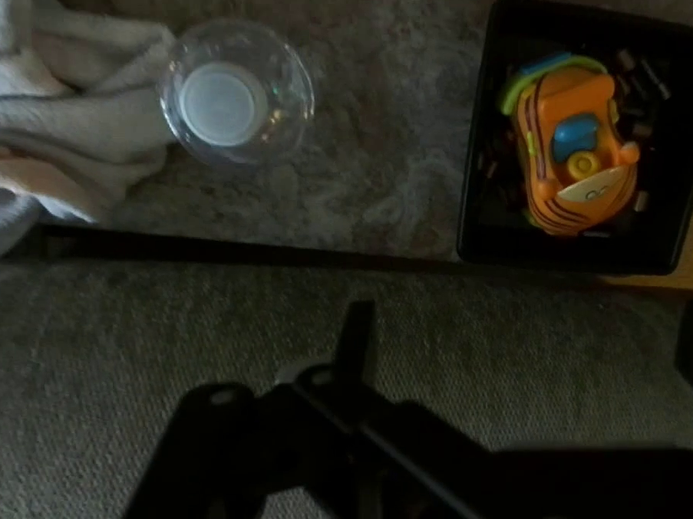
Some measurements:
<question>If someone accidentally deleted half the image and the orange car vanished, which half went, right or left? Format: JSON</question>
<answer>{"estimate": "right"}</answer>
<question>If the orange car were pushed sideways toward the image's nearest edge, would it go left or right? Format: JSON</question>
<answer>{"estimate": "right"}</answer>
